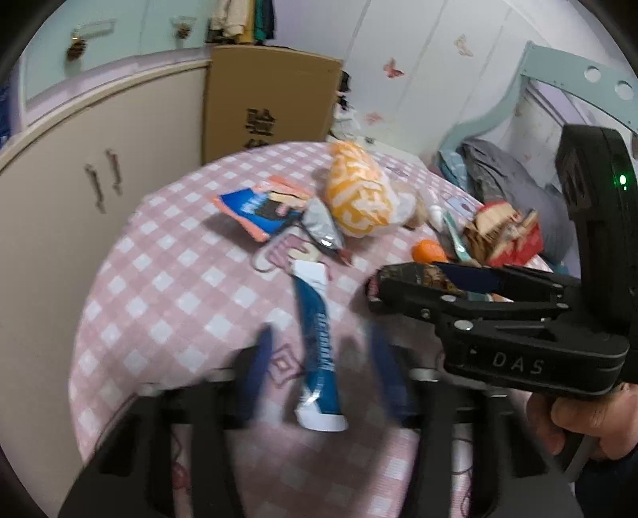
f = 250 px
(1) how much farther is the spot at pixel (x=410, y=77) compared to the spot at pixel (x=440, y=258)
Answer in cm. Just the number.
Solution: 86.5
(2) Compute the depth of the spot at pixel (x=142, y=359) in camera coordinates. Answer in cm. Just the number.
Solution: 9.8
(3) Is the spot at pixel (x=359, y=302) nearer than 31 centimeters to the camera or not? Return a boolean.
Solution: true
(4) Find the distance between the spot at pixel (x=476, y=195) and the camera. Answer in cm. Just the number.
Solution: 108.8
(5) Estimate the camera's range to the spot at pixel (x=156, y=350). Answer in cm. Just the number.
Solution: 10.4
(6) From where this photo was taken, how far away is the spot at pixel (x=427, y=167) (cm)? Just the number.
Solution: 150.2
